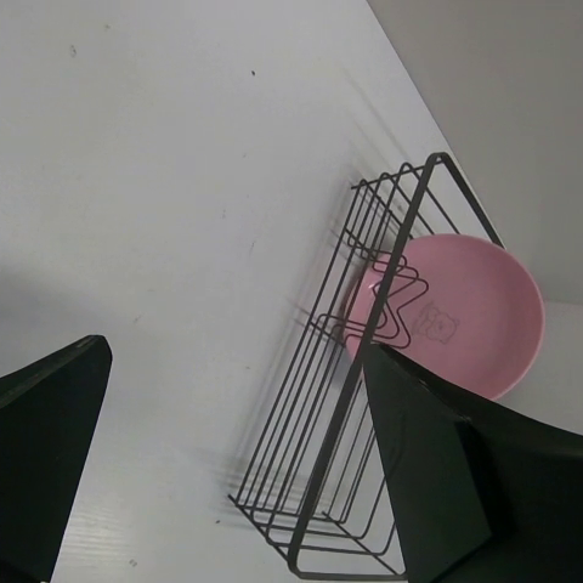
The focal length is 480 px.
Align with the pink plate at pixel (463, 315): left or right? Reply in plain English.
Relative to my fingers, the pink plate at pixel (463, 315) is on my right.
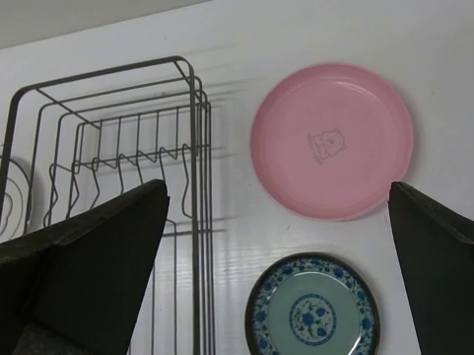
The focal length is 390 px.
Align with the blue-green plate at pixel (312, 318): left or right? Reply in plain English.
Relative to my fingers, the blue-green plate at pixel (312, 318) is on my right.
